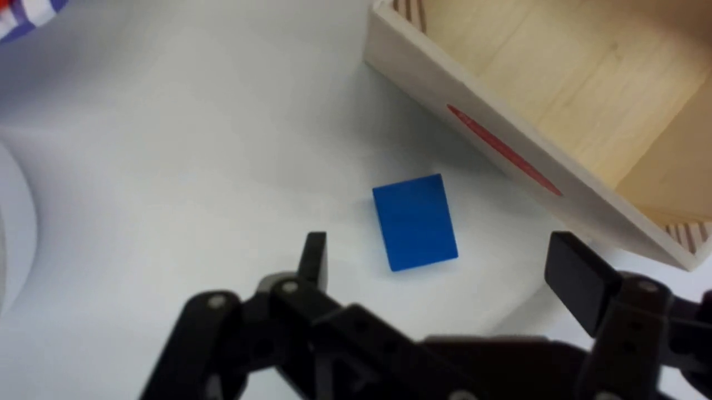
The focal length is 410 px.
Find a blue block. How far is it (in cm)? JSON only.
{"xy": [415, 221], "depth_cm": 17.2}
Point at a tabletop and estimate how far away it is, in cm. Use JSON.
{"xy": [194, 167], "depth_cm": 18.3}
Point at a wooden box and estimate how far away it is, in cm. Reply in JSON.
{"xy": [567, 72], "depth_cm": 18.0}
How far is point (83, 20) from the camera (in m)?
0.175
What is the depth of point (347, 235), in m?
0.188
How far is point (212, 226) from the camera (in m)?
0.186
